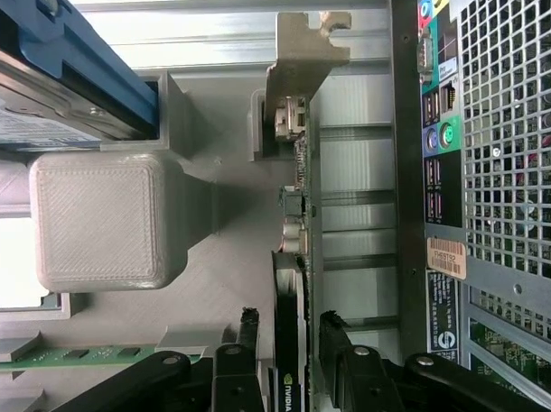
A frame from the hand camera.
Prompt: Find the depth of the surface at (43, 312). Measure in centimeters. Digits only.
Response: 19

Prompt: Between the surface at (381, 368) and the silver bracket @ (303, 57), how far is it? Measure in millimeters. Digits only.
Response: 83

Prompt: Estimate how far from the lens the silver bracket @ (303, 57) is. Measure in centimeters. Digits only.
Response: 9

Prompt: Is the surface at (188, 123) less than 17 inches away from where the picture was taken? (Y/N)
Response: Y

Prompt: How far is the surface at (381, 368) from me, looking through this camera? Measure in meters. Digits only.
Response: 0.09

